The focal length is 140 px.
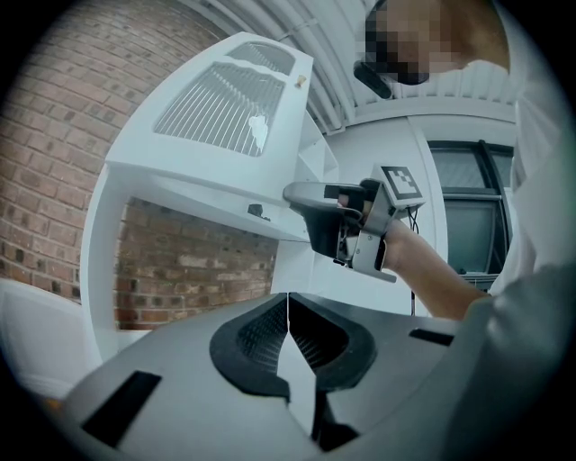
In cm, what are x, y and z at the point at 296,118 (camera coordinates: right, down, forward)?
(1.8, -20.5, 21.4)

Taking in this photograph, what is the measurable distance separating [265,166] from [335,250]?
161 millimetres

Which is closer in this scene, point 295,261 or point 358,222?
point 358,222

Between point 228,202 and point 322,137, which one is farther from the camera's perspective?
point 322,137

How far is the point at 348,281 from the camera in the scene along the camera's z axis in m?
0.99

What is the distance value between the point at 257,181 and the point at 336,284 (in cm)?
110.3

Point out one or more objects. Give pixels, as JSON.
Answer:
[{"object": "door", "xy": [225, 108]}]

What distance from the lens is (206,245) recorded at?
1.721ft

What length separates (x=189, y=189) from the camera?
0.21m

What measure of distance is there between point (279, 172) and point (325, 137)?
176.5 cm

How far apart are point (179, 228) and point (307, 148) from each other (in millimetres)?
822

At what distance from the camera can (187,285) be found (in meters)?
0.45

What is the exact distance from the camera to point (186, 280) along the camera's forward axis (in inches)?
17.83

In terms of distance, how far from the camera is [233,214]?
31.1 centimetres

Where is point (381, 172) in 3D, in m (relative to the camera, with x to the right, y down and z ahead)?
(0.119, -0.070, 0.145)

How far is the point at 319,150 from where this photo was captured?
74.1cm

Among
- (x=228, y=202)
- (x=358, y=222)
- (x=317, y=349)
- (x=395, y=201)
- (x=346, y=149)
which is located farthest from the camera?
(x=346, y=149)

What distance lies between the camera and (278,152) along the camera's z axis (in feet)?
0.64
